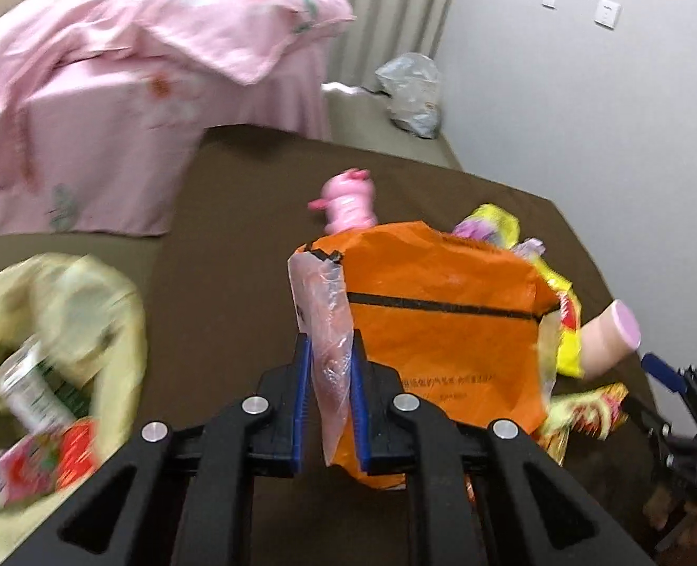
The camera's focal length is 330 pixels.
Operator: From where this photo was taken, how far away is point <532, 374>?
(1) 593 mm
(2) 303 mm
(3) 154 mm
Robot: 3
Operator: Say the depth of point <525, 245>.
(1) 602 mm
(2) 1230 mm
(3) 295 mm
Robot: 3
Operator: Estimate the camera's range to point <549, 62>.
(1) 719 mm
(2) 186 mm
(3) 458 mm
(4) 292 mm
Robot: 1
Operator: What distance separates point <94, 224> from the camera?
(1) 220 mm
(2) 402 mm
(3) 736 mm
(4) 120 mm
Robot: 2
